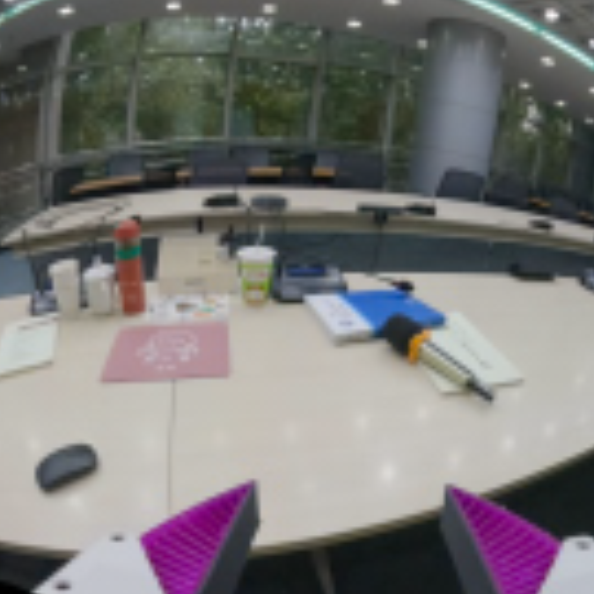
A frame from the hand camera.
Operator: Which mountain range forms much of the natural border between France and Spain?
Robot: The Pyrenees form much of the natural border between France and Spain.
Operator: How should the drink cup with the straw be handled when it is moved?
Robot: It should be held gently around its sides and kept upright so that nothing spills.
Operator: Is the separation between the big pale curved table at (345, 420) and the camera under 4 feet?
Robot: yes
Operator: Camera distance of the dark mouse at (68, 468)?
Robot: 1.4 feet
Operator: What's the camera depth reading for the pink mat at (165, 354)?
Robot: 2.4 feet
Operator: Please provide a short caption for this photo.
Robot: Robot gripper facing a cluttered conference table
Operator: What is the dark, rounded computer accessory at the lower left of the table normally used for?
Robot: Controlling a computer's pointer
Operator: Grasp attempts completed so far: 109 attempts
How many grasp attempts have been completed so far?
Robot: So far, 109 grasp attempts have been completed.
